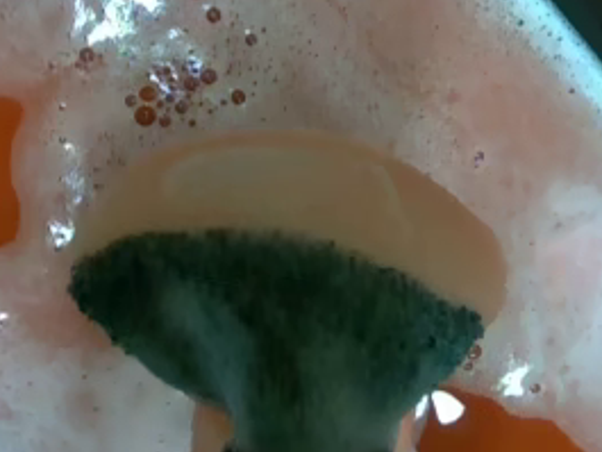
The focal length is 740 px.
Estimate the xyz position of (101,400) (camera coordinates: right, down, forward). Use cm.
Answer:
(-4.7, 4.1, 17.6)

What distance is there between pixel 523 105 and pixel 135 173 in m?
0.09

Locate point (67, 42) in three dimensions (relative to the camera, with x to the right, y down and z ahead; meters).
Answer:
(-0.050, -0.039, 0.154)

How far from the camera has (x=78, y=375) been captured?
0.17 meters

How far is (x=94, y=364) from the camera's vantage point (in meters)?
0.17

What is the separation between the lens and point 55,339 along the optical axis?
171 millimetres

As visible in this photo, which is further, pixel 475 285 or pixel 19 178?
pixel 475 285

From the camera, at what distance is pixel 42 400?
0.17 m

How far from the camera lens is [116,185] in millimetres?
164

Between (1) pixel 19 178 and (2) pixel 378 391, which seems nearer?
(2) pixel 378 391

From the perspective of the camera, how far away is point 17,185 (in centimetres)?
16.1

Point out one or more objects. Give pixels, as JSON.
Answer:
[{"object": "dark green sponge", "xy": [276, 323]}]

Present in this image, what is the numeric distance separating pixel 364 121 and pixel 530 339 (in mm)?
71

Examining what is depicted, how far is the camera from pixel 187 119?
0.16 m

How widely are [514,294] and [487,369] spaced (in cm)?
2.1

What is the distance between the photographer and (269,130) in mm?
164

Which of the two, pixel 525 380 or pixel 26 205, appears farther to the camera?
pixel 525 380

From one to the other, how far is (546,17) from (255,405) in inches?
4.82
